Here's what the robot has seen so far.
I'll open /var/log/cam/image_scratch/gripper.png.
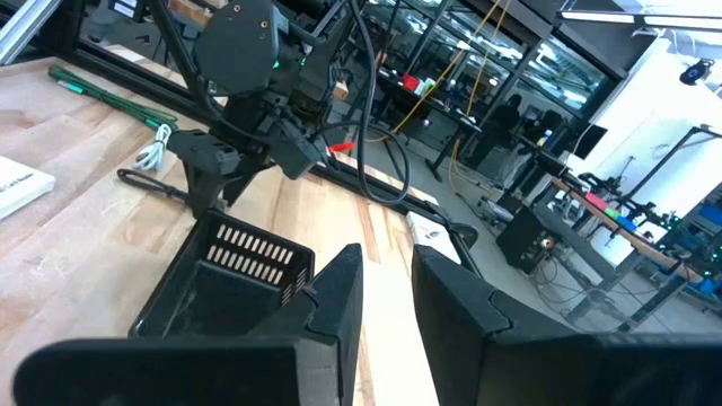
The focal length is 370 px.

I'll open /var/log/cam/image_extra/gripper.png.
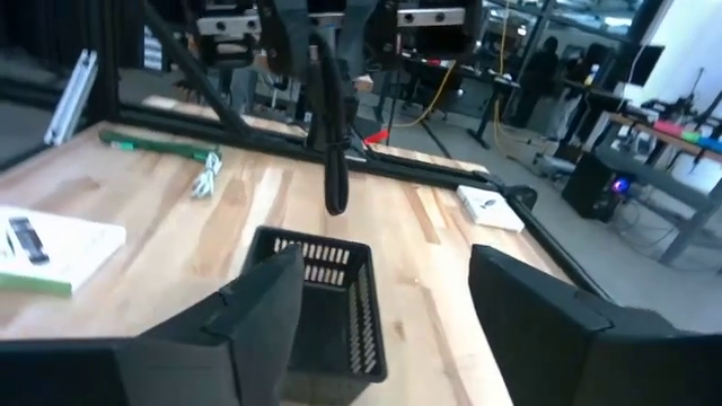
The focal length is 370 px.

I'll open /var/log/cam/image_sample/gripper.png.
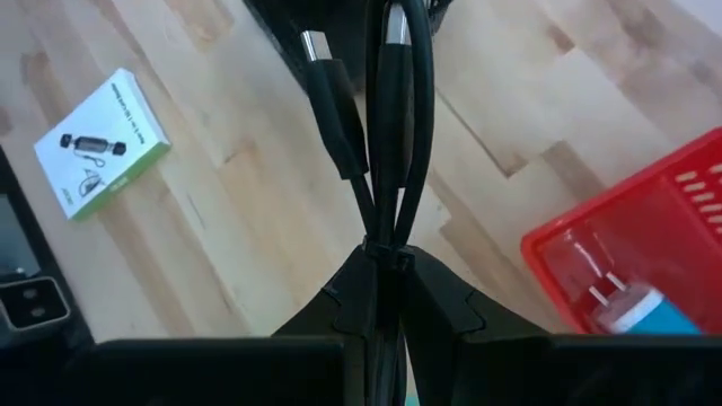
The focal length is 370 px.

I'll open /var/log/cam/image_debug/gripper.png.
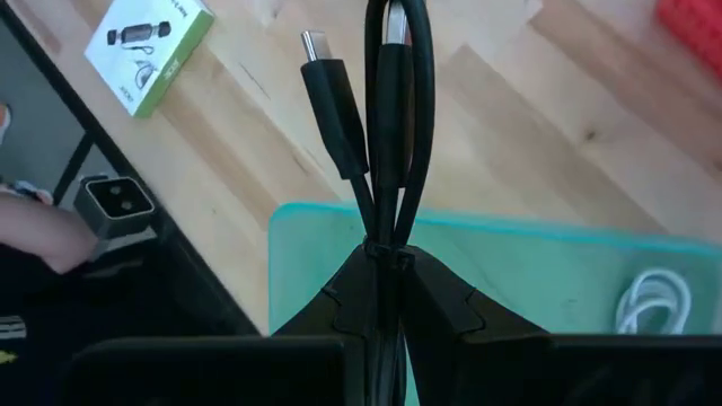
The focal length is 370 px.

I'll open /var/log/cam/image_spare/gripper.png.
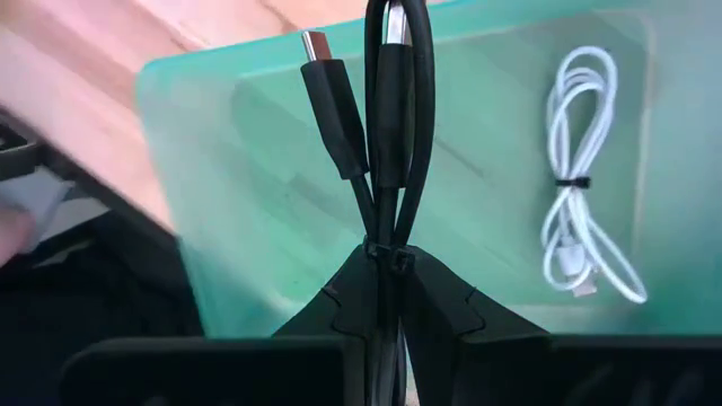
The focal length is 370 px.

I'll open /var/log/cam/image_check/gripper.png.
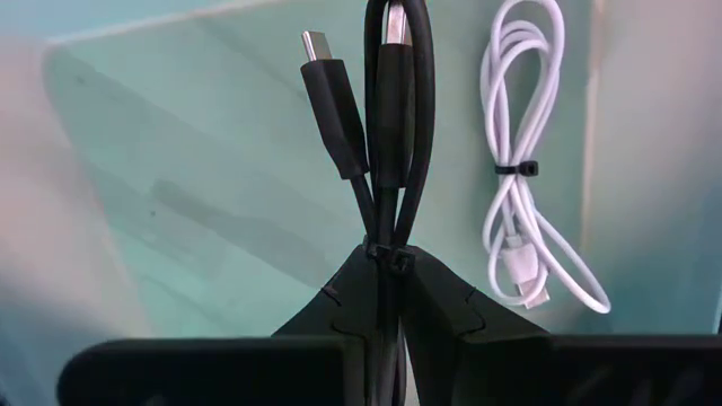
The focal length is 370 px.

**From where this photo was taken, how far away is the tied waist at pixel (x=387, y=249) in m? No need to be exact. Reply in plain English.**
The distance from the camera to the tied waist at pixel (x=387, y=249) is 0.1m.

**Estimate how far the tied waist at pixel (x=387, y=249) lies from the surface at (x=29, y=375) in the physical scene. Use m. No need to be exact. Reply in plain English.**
distance from the surface at (x=29, y=375) to the tied waist at pixel (x=387, y=249) is roughly 0.3m

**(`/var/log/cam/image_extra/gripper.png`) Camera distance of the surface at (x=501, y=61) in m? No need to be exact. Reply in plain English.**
In camera coordinates, the surface at (x=501, y=61) has a depth of 4.3m.

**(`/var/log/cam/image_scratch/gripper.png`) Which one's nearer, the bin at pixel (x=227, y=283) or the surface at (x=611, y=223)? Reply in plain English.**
Of the bin at pixel (x=227, y=283) and the surface at (x=611, y=223), the lower depth value goes to the bin at pixel (x=227, y=283).

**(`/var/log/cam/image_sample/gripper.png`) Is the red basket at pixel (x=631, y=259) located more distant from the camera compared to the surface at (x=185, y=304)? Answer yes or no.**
No

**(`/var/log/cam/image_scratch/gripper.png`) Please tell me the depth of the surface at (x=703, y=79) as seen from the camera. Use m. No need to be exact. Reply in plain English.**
The depth at the surface at (x=703, y=79) is 4.0m.

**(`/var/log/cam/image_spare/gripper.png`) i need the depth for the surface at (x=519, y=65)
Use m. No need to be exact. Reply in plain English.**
The distance between the camera and the surface at (x=519, y=65) comes out to 0.2m.

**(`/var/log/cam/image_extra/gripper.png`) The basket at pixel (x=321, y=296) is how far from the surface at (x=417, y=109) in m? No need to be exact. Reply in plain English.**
Going straight from the surface at (x=417, y=109) to the basket at pixel (x=321, y=296) covers 4.2m.

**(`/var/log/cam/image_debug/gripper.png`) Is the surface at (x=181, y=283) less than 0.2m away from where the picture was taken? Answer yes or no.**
No

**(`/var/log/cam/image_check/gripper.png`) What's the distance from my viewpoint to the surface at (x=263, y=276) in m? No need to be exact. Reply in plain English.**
Measured from the camera, the surface at (x=263, y=276) is 0.2m away.

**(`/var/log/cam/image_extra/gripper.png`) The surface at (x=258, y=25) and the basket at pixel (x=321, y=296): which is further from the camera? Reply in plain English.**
Comparing the surface at (x=258, y=25) with the basket at pixel (x=321, y=296), the object at greater depth is the basket at pixel (x=321, y=296).

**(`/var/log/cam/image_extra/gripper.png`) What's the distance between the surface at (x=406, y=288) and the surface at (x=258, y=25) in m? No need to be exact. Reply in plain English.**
distance from the surface at (x=406, y=288) to the surface at (x=258, y=25) is roughly 0.3m

